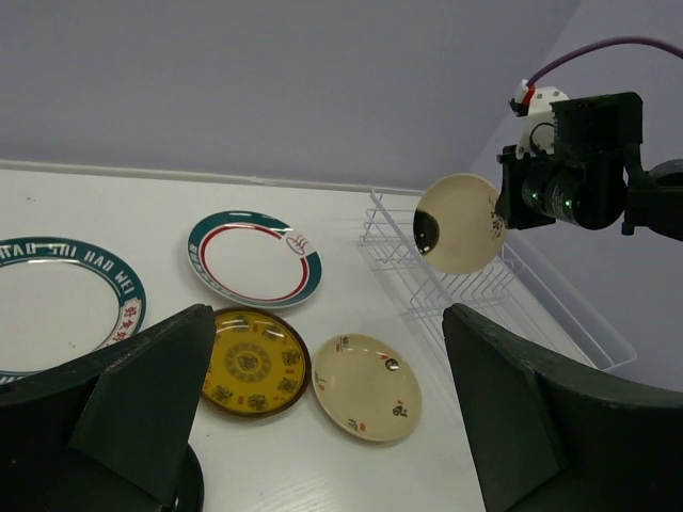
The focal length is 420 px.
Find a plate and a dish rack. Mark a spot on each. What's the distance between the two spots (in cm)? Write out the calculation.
Plate: pixel (248, 255), depth ≈ 62.3 cm
Dish rack: pixel (496, 292), depth ≈ 83.4 cm
Difference across the image ≈ 45.4 cm
Depth difference = 83.4 - 62.3 = 21.1 cm
Total distance = sqrt(difference across the image^2 + depth difference^2) = sqrt(45.4^2 + 21.1^2) = 50.1 cm
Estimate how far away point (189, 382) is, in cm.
12.7
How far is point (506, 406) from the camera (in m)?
0.093
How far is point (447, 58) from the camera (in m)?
0.803
